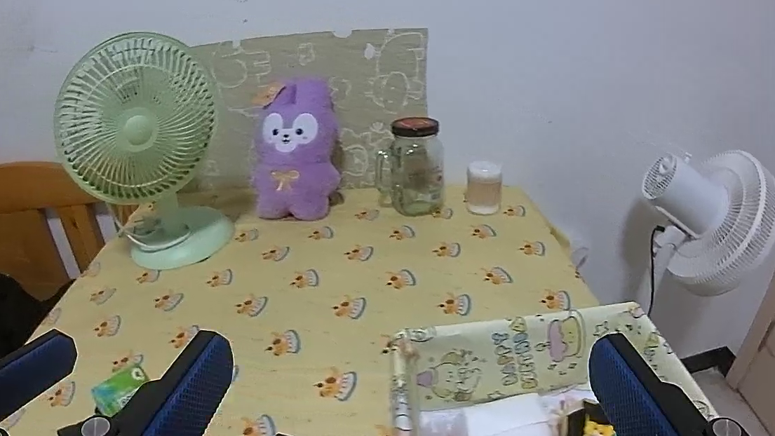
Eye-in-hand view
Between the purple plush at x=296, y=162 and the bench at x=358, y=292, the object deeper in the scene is the purple plush.
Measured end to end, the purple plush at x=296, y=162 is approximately 22.4 cm.
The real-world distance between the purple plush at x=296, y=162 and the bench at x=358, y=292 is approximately 24.3 cm.
